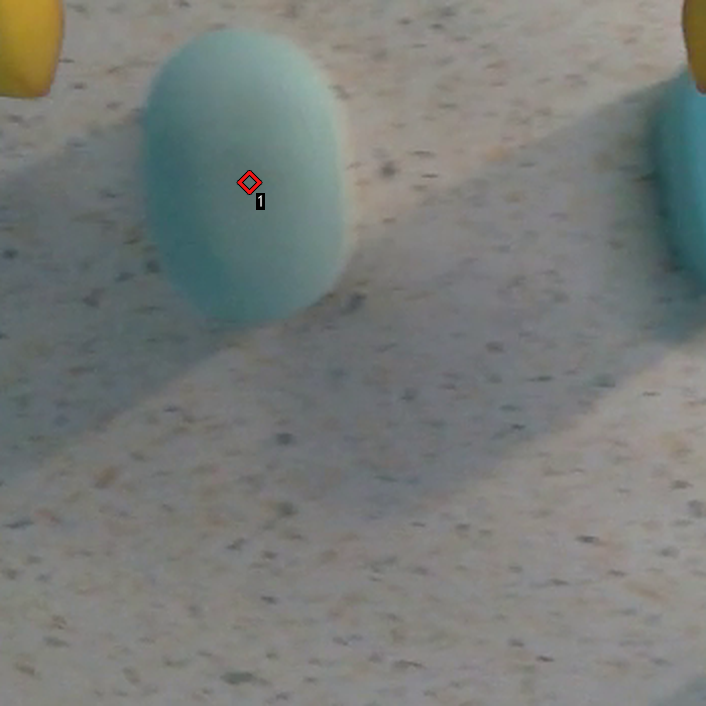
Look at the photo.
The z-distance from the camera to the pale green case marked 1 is 16cm.
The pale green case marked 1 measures 4cm across.
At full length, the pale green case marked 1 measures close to 6cm.
